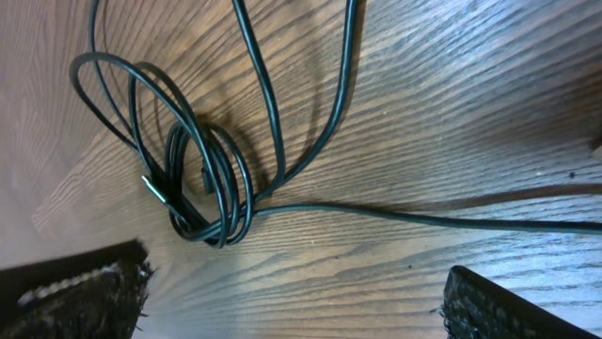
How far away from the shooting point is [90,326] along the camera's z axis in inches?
2.80

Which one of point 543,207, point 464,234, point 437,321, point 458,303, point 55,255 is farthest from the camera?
point 55,255

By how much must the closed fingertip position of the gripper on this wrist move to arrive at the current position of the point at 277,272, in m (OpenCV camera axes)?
(-0.016, 0.046, 0.141)

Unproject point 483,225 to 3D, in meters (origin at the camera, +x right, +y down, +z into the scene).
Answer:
(0.081, 0.025, 0.133)

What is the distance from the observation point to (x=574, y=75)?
0.328 feet

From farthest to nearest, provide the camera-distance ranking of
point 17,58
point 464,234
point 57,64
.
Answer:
point 17,58
point 57,64
point 464,234

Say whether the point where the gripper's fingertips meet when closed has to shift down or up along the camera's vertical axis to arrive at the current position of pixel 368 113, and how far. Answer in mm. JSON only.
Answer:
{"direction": "up", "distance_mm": 61}

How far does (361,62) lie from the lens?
13.8 centimetres

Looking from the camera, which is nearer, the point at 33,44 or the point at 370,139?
the point at 370,139

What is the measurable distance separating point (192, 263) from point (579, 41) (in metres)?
0.326

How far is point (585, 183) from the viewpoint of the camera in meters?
0.109

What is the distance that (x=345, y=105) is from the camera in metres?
0.151

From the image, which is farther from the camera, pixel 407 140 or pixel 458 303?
pixel 407 140

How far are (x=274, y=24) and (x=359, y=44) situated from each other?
0.049m

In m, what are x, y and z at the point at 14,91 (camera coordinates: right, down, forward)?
(-0.414, -0.111, 0.442)

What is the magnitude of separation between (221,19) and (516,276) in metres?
0.198

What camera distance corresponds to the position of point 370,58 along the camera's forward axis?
0.445 feet

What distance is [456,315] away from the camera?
8.9 centimetres

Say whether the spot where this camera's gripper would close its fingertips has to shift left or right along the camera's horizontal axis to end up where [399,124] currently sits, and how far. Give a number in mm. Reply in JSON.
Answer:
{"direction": "right", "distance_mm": 46}

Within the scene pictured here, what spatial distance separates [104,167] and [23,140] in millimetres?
288

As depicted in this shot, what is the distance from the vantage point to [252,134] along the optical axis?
0.195 metres

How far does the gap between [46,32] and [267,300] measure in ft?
1.132

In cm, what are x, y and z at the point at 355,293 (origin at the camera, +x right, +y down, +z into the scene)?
(3.7, 8.1, 19.6)

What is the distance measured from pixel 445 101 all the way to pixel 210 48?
0.139 metres

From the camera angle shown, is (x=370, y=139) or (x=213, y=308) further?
(x=213, y=308)

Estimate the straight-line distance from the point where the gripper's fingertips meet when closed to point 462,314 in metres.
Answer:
0.048

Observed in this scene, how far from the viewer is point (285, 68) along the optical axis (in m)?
0.162
